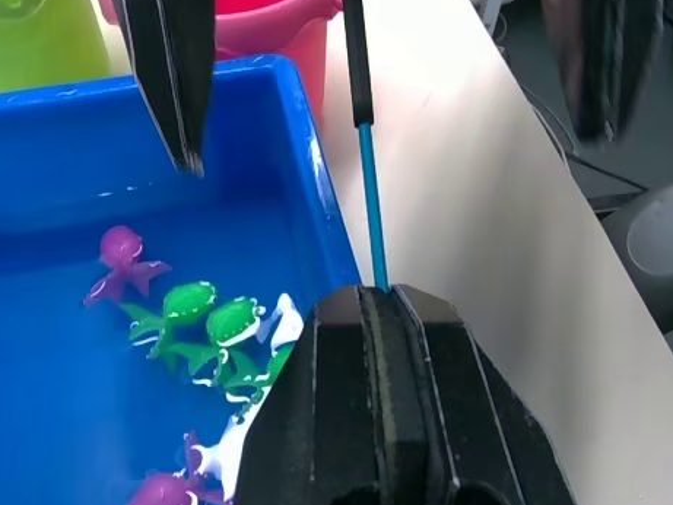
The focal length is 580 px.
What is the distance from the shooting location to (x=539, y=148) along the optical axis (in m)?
0.341

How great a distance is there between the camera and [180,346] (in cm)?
23.8

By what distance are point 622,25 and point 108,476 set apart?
0.217 m

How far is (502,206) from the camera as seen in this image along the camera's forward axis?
314 millimetres

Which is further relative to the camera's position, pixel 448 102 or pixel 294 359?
pixel 448 102

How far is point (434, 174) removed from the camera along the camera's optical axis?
32.9 centimetres

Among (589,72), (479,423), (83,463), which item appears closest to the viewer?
(479,423)

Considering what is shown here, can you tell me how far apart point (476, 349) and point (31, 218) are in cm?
23.9

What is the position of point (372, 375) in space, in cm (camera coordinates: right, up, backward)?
(0.4, -1.4, -6.5)

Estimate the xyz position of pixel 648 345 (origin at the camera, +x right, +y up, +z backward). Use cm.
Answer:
(14.9, -4.4, -26.2)

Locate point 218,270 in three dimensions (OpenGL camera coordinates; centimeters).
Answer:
(-5.3, -0.8, -26.1)

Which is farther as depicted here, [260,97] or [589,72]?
[260,97]

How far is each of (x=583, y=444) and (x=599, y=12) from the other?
20.1cm

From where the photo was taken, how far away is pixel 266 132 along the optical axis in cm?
25.1

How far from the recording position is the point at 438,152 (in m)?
0.340

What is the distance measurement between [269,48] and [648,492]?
0.245 meters

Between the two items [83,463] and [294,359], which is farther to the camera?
[83,463]

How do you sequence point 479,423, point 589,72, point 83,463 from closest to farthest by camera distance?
1. point 479,423
2. point 589,72
3. point 83,463

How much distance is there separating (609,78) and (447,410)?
0.205ft

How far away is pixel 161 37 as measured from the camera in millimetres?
100

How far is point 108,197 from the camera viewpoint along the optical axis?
252 mm

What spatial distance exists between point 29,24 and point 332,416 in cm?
28.0

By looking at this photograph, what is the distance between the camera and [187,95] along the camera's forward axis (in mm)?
105
